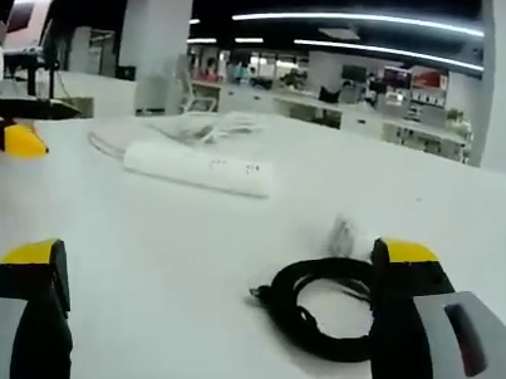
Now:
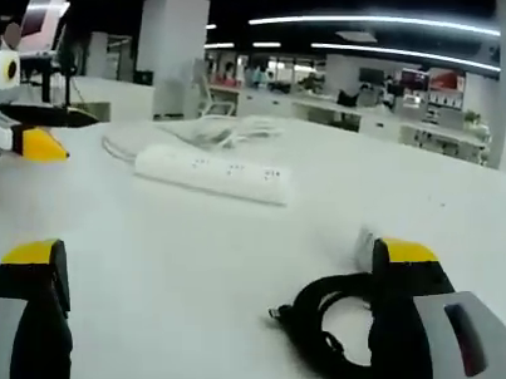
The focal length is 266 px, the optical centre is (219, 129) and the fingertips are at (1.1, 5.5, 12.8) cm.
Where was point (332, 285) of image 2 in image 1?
[306, 269]
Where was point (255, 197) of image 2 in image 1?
[237, 190]
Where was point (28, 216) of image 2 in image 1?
[15, 214]
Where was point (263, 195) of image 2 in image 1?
[245, 188]
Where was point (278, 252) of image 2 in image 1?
[258, 240]
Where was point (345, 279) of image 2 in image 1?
[319, 263]
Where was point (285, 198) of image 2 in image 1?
[266, 191]
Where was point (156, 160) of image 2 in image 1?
[143, 155]
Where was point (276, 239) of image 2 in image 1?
[257, 228]
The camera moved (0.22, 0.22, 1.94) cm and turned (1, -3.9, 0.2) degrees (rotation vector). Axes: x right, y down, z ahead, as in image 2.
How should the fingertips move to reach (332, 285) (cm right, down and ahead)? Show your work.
In image 1: (306, 269)
Lens distortion: too large to triangulate
Depth ≈ 14.4 cm
Right of the camera ≈ 7.5 cm
Down from the camera ≈ 10.5 cm
Offset = (right, down, depth) - fingertips = (7.5, 10.5, 14.4) - (1.1, 5.5, 12.8) = (6.4, 5.0, 1.6) cm
Between the fingers? no
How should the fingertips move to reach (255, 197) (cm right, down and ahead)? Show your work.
In image 1: (237, 190)
Lens distortion: small
Corrected for the turn = (237, 190) rotated by (-1, 3.9, -0.2) degrees = (256, 195)
Shift in y = 195 - 197 = -2 px, too small to triangulate
Depth ≈ 30.0 cm
Right of the camera ≈ 4.1 cm
Down from the camera ≈ 7.9 cm
Offset = (right, down, depth) - fingertips = (4.1, 7.9, 30.0) - (1.1, 5.5, 12.8) = (3.0, 2.4, 17.2) cm
Between the fingers? no
